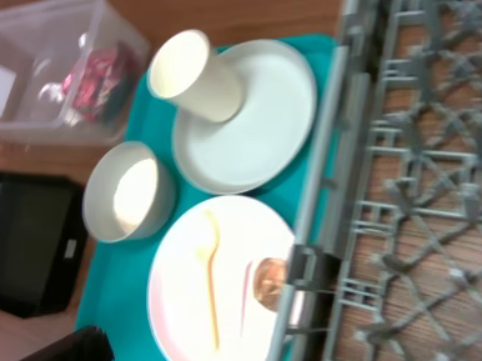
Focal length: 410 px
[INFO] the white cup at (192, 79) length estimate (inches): 4.0
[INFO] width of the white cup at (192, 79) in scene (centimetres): 6.7
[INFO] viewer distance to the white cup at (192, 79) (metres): 0.416
